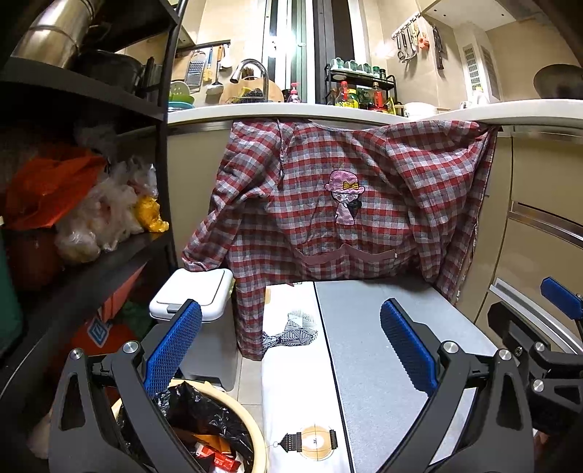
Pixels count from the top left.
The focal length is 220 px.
Depth estimate for point (182, 87), please.
A: 17 in
B: 9 in
C: 33 in
D: 64 in
C
Work out how far point (281, 220) is from the camera's viewpoint.
A: 3 in
B: 24 in
C: 13 in
D: 7 in
B
distance camera point (276, 66)
A: 42 in
B: 67 in
A
What is the Euclidean distance between point (270, 210) and point (276, 66)?
A: 42 in
B: 24 in
A
So how far away from us is point (304, 269) in this picture?
A: 27 in
B: 43 in
A
Can you tell me whether point (293, 61) or point (270, 210) is closer to the camera?
A: point (293, 61)
B: point (270, 210)
B
